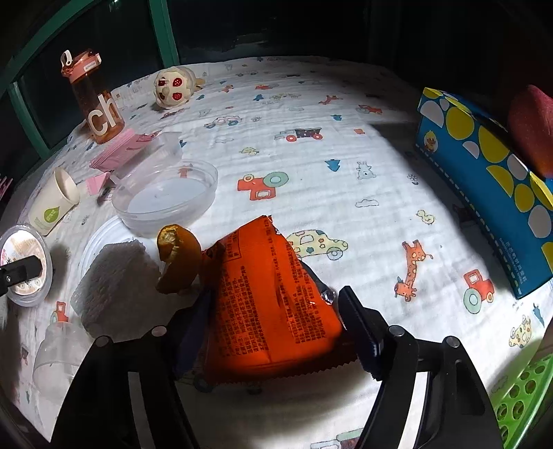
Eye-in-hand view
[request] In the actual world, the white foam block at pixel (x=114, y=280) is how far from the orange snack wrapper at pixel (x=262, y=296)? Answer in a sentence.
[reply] The actual distance between the white foam block at pixel (x=114, y=280) and the orange snack wrapper at pixel (x=262, y=296) is close to 13.4 cm.
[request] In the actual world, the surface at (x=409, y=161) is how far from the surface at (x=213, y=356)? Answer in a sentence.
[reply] The actual distance between the surface at (x=409, y=161) and the surface at (x=213, y=356) is close to 24.6 cm.
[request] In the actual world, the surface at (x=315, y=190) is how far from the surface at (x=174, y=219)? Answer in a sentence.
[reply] The actual distance between the surface at (x=315, y=190) and the surface at (x=174, y=219) is close to 12.0 cm.
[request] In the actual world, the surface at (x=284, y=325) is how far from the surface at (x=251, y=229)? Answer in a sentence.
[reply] The actual distance between the surface at (x=284, y=325) and the surface at (x=251, y=229) is close to 5.7 cm.
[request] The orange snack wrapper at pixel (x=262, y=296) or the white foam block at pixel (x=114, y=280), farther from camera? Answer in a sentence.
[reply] Comparing how far the orange snack wrapper at pixel (x=262, y=296) and the white foam block at pixel (x=114, y=280) are from the camera, the farther is the white foam block.
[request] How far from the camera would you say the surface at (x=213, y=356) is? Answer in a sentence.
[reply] The distance from the camera to the surface at (x=213, y=356) is 8.8 cm.
